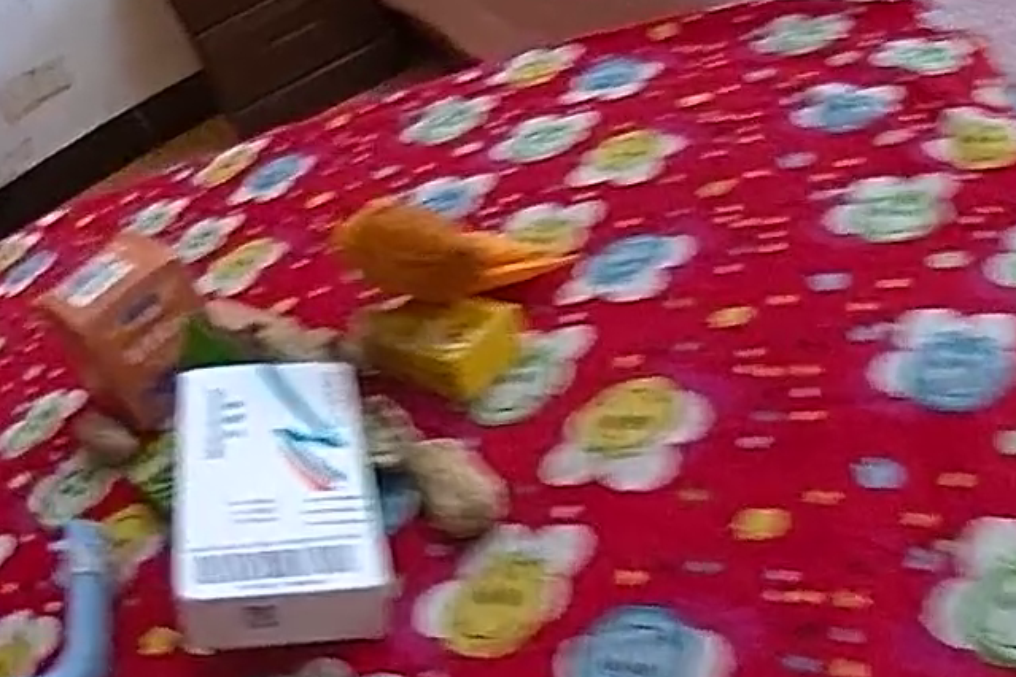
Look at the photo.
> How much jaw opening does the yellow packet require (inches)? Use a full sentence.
The span of the yellow packet from edge to edge is 1.1 inches.
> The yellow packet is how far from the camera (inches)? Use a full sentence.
The yellow packet has a depth from the camera of 10.9 inches.
